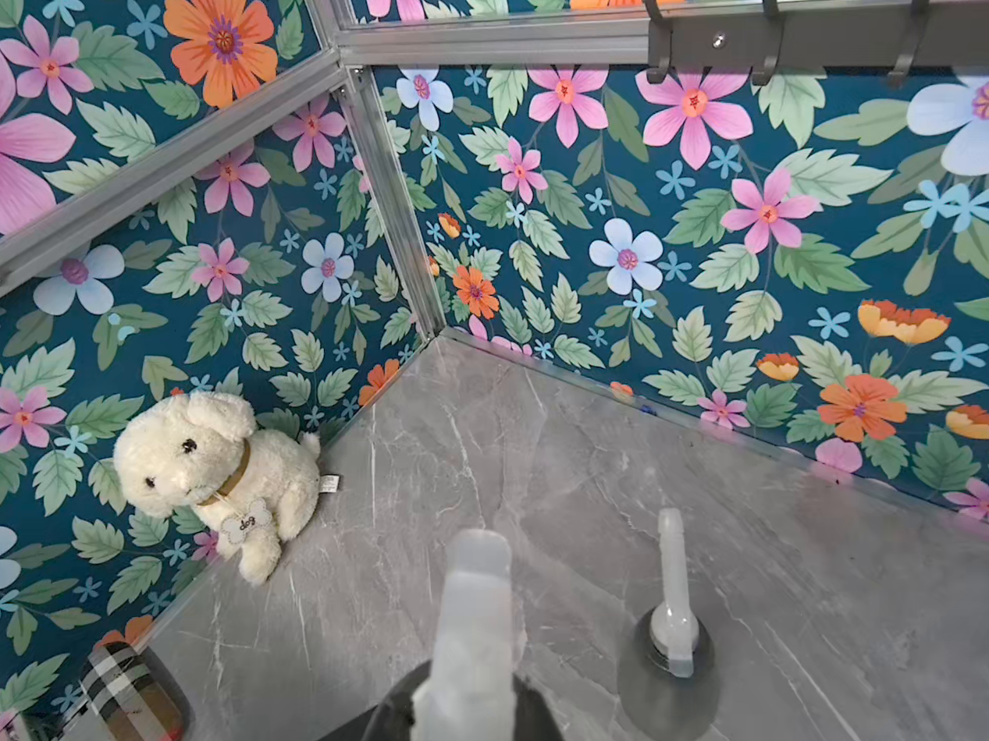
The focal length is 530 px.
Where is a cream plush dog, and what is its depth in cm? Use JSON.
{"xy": [195, 456], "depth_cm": 55.8}
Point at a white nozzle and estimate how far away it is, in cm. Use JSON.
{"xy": [674, 625], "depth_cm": 33.7}
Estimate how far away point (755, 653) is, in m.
0.477
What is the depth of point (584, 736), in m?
0.468
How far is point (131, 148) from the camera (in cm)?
51.2
